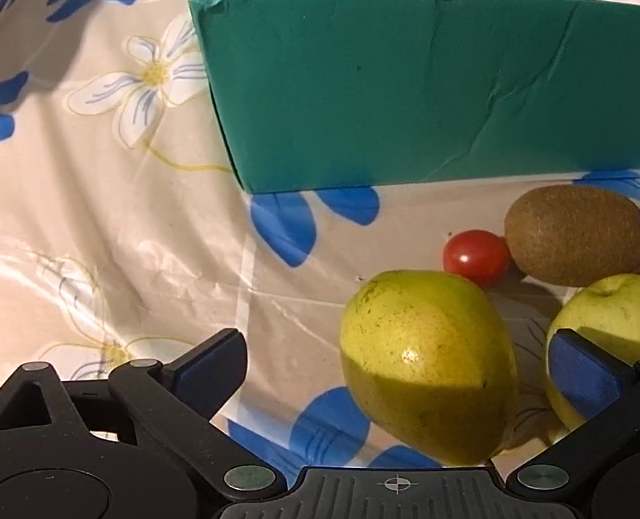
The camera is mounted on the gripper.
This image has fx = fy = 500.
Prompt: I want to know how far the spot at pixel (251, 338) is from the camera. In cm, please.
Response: 20.2 cm from the camera.

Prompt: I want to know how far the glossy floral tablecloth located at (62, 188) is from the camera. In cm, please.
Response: 23.8 cm from the camera.

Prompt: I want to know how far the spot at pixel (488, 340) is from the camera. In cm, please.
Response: 12.4 cm from the camera.

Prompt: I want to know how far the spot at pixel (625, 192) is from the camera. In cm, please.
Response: 22.2 cm from the camera.

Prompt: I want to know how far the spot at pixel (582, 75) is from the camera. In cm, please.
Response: 16.2 cm from the camera.

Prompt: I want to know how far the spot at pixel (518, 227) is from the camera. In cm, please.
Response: 18.9 cm from the camera.

